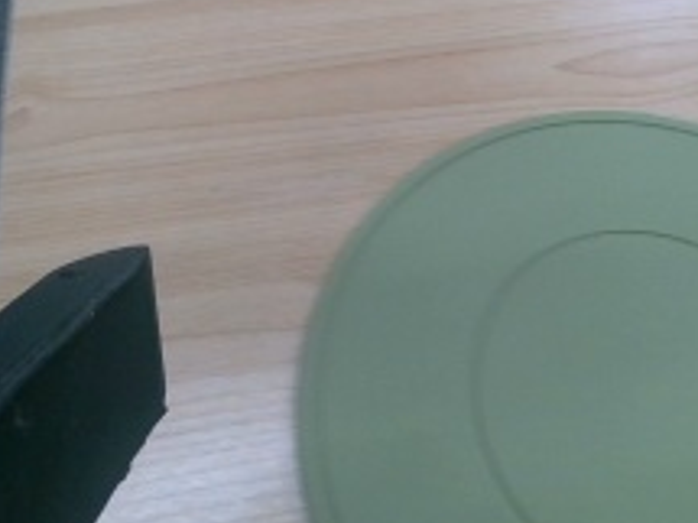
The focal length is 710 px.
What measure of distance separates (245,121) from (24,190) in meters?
0.062

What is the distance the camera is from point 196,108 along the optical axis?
20.4cm

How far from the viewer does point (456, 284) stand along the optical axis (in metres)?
0.175

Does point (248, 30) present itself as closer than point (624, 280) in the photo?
No

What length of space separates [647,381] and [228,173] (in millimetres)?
119

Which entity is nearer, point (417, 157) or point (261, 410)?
point (261, 410)

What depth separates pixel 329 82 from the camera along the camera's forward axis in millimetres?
206

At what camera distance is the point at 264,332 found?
17.4 centimetres

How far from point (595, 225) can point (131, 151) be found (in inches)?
5.01

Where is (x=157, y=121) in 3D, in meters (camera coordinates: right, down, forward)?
(-0.054, -0.040, 0.203)

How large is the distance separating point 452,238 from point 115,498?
0.099 m

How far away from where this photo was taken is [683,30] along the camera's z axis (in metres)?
0.210

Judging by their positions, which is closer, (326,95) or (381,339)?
(381,339)

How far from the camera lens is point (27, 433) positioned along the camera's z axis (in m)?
0.067

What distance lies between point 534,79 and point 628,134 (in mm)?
33

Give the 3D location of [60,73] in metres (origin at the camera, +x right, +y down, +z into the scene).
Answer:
(-0.085, -0.056, 0.212)

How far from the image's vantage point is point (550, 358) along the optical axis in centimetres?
16.3

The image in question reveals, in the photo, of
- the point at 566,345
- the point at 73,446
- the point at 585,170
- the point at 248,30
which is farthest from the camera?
the point at 248,30

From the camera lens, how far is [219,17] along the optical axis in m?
0.219

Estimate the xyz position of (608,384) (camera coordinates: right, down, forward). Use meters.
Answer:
(0.060, 0.028, 0.160)

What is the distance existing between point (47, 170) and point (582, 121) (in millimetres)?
149

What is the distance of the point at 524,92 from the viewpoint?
20.2cm

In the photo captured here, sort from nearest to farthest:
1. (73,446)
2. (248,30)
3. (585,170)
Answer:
(73,446) → (585,170) → (248,30)
